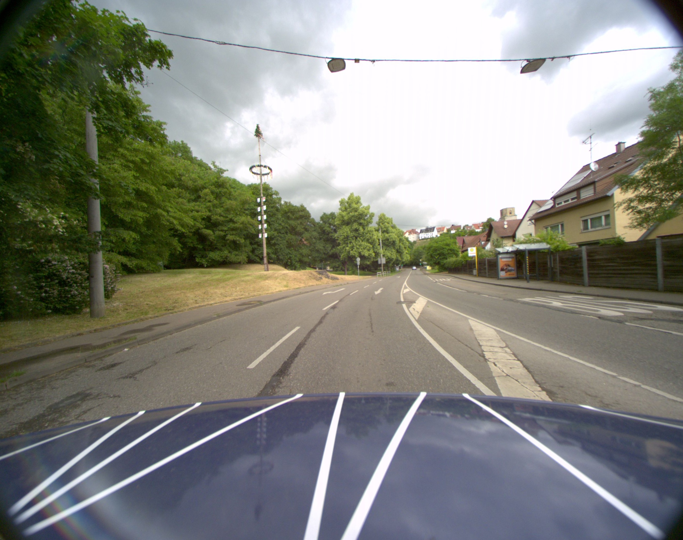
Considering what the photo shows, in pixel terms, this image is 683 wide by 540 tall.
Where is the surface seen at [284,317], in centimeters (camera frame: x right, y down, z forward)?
(-217, 168, 891)

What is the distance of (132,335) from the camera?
21.9 feet

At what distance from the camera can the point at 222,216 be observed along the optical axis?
40.4 metres

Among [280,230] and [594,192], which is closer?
[594,192]

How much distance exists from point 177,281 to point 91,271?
1112 centimetres

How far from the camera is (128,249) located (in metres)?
17.3

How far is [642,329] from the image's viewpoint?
5.89 metres

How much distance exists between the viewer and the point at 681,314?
6780 millimetres

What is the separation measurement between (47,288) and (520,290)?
68.8 ft

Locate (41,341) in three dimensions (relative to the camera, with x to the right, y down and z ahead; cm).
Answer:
(-746, 170, 595)

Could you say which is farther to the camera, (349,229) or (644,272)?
(349,229)

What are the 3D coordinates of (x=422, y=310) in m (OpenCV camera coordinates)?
(3.14, 1.47, 9.42)

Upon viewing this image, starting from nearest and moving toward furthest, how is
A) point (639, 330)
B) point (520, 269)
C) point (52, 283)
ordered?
1. point (639, 330)
2. point (52, 283)
3. point (520, 269)

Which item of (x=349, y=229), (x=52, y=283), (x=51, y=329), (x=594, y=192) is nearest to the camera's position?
(x=51, y=329)

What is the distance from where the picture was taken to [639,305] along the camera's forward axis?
8.21 meters

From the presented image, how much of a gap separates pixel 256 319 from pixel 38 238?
216 inches

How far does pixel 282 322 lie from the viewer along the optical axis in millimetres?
8061

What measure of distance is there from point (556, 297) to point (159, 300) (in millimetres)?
18419

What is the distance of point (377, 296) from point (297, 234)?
49.9 m

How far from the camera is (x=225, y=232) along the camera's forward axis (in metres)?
33.8

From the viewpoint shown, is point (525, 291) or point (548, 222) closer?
point (525, 291)

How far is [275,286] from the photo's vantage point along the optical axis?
19646mm

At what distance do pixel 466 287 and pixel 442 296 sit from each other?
5.98 m
